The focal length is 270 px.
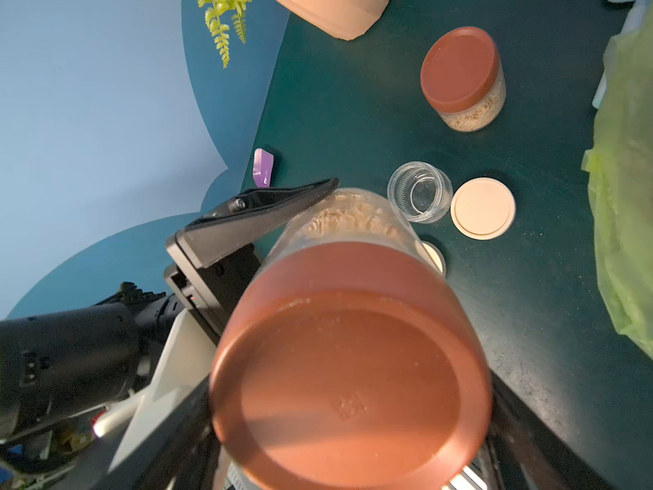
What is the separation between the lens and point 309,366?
75mm

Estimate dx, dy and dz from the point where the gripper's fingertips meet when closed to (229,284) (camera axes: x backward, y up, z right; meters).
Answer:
(-0.060, 0.025, -0.059)

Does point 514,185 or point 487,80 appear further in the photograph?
point 514,185

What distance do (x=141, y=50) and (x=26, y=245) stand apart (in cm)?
40.3

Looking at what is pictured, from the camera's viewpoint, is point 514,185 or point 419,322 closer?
point 419,322

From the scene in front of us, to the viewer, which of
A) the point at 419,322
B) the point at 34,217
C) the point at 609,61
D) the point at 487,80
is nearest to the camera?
the point at 419,322

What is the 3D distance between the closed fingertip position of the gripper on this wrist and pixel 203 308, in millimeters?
95

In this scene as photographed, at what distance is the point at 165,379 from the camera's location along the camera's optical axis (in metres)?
0.124

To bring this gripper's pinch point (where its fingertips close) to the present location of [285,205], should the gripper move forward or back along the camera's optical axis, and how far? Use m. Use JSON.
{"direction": "forward", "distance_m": 0.043}

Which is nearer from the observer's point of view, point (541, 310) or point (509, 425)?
point (509, 425)

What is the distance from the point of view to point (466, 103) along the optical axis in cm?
29.1

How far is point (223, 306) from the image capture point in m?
0.152

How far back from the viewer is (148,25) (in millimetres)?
486

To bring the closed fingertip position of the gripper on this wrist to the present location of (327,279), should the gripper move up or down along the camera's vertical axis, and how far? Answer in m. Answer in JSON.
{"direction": "up", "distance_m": 0.037}

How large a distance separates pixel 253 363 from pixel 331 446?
0.109 ft

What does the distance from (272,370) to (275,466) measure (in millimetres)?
31

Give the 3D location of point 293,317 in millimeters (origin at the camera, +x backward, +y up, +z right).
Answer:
(-71, -17, -8)

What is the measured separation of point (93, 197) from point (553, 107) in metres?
0.792

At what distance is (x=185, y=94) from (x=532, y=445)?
70.4cm

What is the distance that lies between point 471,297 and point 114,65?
2.276 ft

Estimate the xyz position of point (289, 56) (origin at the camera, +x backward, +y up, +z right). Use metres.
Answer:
(-0.605, 0.397, -0.082)

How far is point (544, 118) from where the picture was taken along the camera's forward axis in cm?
32.5

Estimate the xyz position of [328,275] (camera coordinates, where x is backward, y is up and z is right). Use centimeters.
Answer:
(-7.3, -0.7, 0.1)

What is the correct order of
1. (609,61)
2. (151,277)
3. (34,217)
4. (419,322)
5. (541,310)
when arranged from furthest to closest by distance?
1. (151,277)
2. (34,217)
3. (541,310)
4. (609,61)
5. (419,322)

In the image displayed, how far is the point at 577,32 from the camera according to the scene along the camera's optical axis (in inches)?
11.85

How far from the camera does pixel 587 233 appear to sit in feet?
1.003

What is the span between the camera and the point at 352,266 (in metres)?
0.075
